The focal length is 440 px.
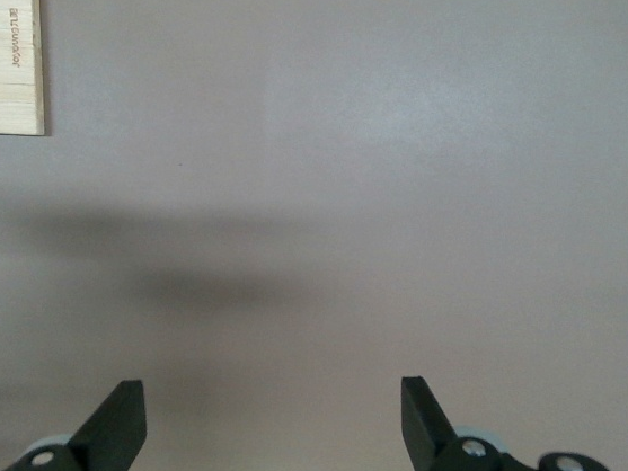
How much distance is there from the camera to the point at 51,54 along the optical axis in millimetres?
551

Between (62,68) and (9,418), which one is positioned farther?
(9,418)

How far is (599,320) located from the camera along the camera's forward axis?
588mm

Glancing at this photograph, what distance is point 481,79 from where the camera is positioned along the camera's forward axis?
21.19 inches

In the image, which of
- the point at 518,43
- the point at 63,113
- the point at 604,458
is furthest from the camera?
the point at 604,458

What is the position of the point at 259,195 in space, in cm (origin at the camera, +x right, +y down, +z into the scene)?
(-7.2, -5.3, 57.4)

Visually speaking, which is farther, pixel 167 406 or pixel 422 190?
pixel 167 406

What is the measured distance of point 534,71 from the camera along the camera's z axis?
53.4 centimetres

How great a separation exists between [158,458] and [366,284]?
408mm

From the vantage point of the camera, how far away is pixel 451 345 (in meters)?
0.60

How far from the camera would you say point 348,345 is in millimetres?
607

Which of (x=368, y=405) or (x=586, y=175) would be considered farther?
(x=368, y=405)

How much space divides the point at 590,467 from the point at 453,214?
0.49 m

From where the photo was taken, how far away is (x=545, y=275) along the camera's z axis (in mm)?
579

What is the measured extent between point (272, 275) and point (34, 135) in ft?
1.22

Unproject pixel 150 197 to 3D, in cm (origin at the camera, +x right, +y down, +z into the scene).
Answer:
(-22.0, -5.1, 58.0)

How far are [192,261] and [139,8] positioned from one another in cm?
33.5

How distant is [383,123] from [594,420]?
19.77 inches

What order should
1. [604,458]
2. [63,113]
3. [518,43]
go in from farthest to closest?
[604,458]
[63,113]
[518,43]

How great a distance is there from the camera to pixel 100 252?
596 millimetres

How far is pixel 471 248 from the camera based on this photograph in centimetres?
57.7

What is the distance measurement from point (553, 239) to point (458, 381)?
0.23 m

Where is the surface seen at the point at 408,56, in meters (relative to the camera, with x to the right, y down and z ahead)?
(0.117, -0.222, 0.536)
